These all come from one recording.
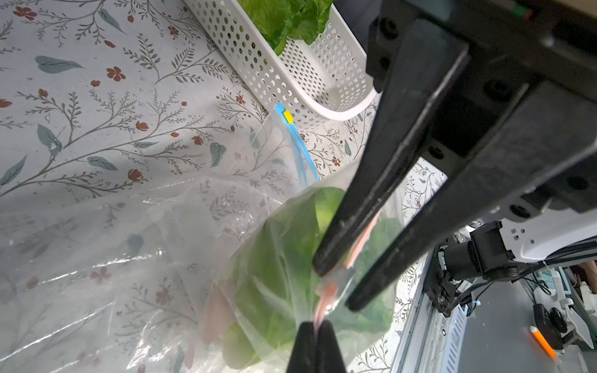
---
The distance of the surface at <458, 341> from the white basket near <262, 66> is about 53.3 cm.
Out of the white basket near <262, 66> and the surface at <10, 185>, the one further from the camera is the white basket near <262, 66>.
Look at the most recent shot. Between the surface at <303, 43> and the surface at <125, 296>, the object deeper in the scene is the surface at <303, 43>.
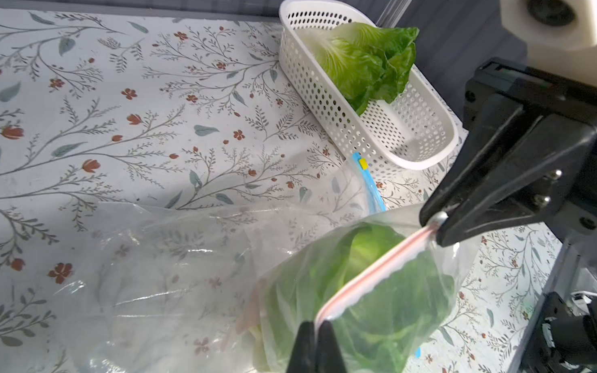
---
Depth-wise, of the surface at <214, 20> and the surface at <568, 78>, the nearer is the surface at <568, 78>.
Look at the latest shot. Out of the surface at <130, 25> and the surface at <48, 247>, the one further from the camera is the surface at <130, 25>.
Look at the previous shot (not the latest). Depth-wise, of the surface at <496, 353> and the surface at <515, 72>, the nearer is the surface at <515, 72>.
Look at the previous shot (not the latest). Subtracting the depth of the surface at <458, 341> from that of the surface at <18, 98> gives -23.0 cm.
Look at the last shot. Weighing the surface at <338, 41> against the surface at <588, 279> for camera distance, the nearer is the surface at <338, 41>.
